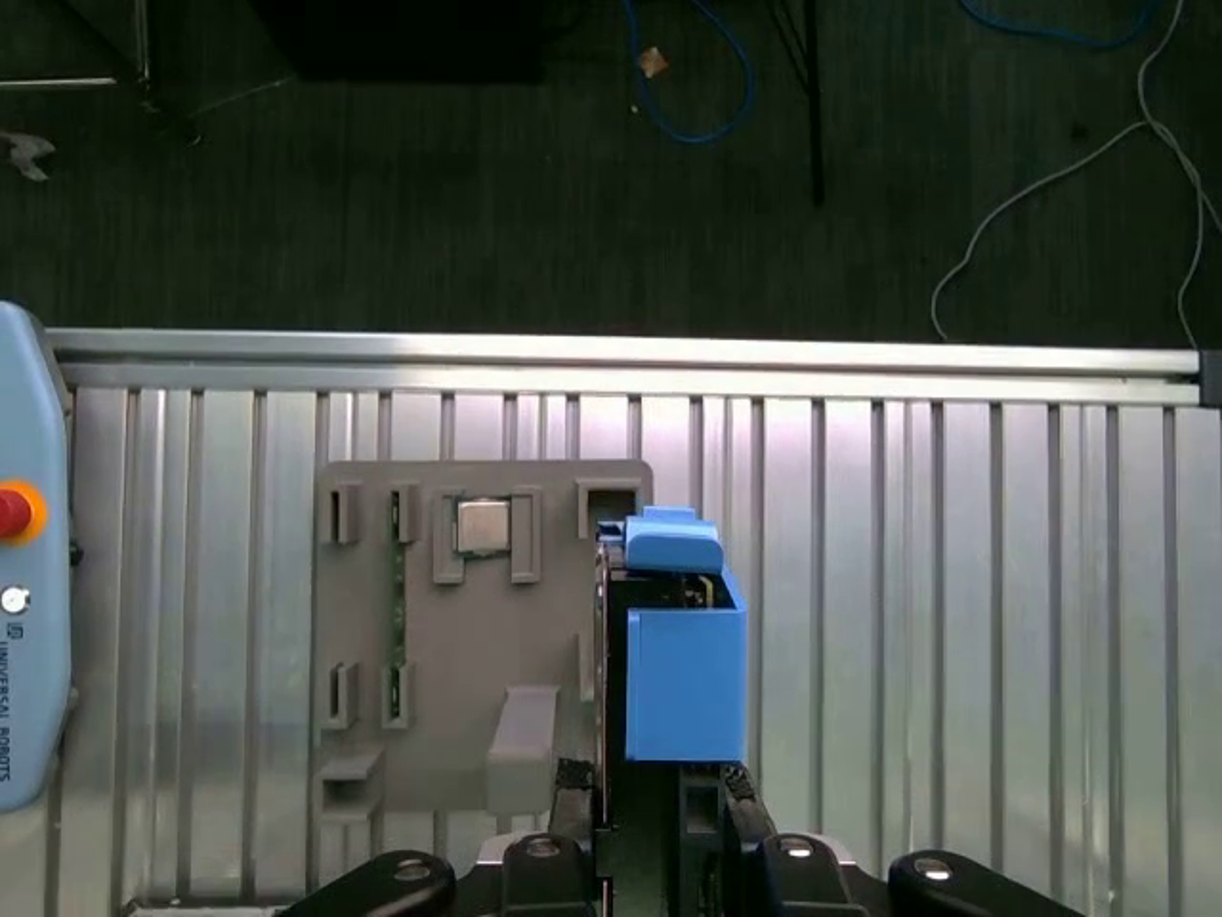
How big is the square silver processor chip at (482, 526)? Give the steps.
Real span ≈ 3.4 cm
Endpoints: (482, 499), (482, 554)
Apparent span = 554 - 499 = 55 px
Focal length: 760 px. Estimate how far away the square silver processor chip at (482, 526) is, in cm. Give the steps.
Depth = focal length · real span / apparent span = 760 · 3.4 / 55 = 47.0 cm
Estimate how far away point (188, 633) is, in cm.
46.9
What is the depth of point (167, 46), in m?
1.31
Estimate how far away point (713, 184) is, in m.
1.33
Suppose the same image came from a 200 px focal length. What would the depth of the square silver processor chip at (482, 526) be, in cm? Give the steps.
Depth = focal length · real span / apparent span = 200 · 3.4 / 55 = 12.4 cm
